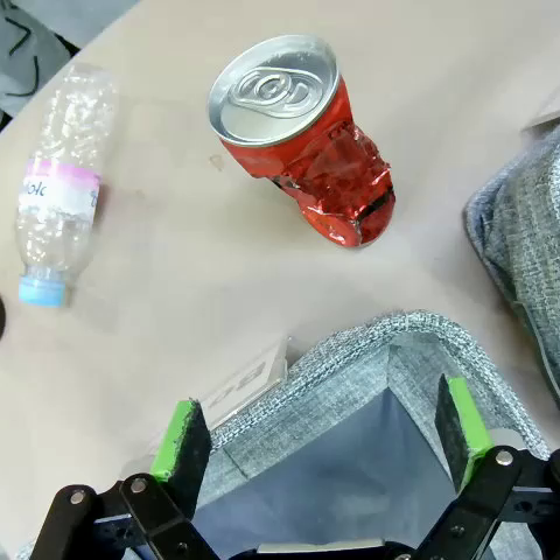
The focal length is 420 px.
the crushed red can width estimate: 4.5cm.
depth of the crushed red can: 13.9cm.
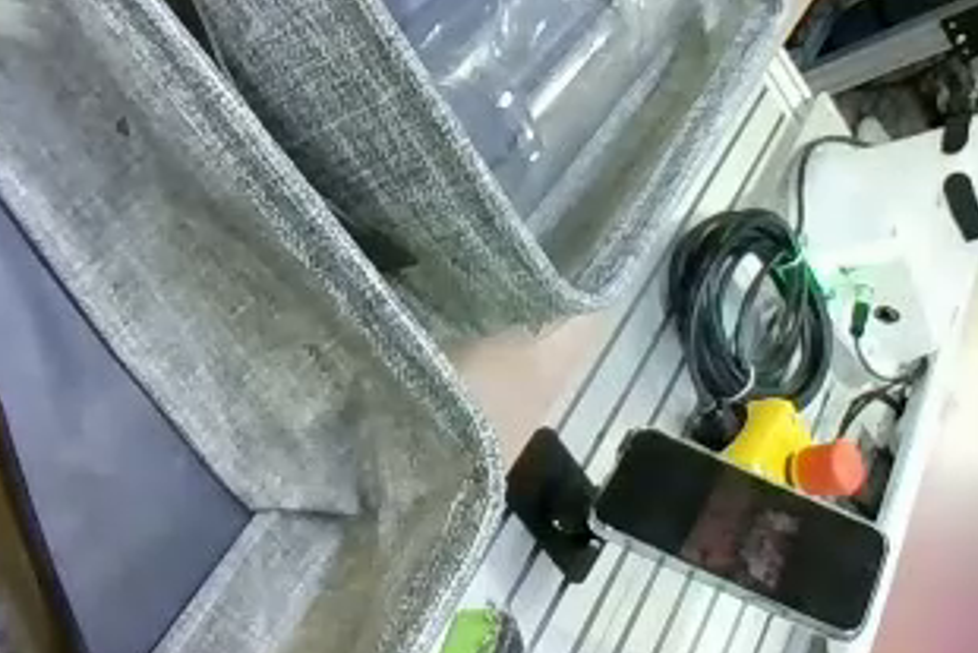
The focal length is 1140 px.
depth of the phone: 62.0cm.
